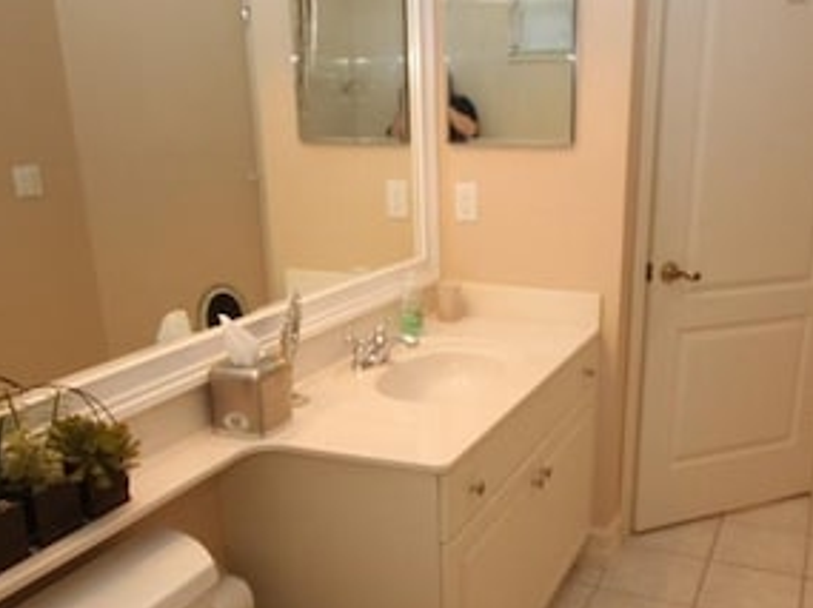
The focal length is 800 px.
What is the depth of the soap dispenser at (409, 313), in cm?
216.8
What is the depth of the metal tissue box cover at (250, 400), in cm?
152.3
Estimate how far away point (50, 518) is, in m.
1.132
